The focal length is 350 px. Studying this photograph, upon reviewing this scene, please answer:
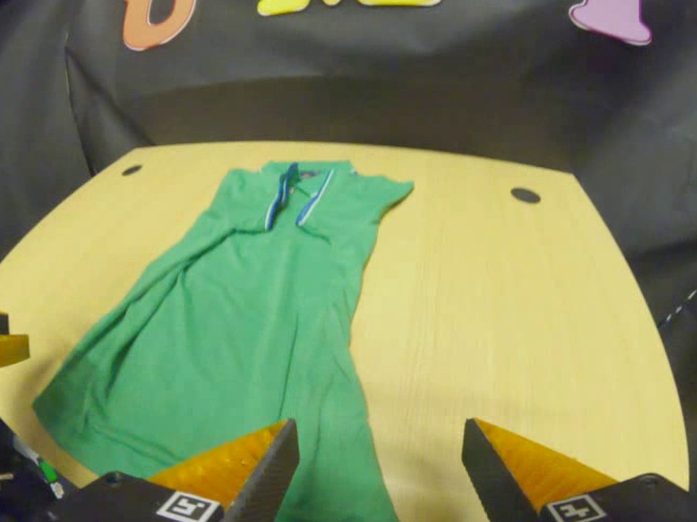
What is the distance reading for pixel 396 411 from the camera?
0.25 m

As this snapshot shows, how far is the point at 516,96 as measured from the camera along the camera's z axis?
495mm

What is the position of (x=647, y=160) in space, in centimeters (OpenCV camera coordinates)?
(56.1, -23.5, 43.7)

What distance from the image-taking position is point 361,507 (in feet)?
0.60

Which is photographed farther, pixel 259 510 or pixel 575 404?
pixel 575 404

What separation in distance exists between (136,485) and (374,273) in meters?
0.34

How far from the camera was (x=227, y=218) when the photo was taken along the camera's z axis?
45.3 cm

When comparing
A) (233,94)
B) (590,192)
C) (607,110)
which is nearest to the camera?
(607,110)

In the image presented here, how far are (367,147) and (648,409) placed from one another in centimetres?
69.2

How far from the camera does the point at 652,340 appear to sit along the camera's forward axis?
27.3 cm

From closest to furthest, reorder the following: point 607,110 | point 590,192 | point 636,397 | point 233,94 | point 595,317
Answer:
point 636,397
point 595,317
point 607,110
point 590,192
point 233,94

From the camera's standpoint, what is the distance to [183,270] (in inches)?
14.78

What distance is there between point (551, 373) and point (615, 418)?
8.9 cm

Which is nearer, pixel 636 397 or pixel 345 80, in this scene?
pixel 636 397

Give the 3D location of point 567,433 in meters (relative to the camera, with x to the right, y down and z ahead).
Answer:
(0.187, 0.169, 0.213)

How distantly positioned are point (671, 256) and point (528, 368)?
1.776 ft

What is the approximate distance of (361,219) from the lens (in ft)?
1.49

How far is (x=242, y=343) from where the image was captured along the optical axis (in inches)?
11.88

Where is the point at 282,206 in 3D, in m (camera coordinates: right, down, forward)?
(-0.096, -0.089, 0.482)

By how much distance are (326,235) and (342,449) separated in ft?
0.93

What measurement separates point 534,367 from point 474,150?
0.51 metres

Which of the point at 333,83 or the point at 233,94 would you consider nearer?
the point at 333,83

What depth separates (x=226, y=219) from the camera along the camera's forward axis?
45.0cm
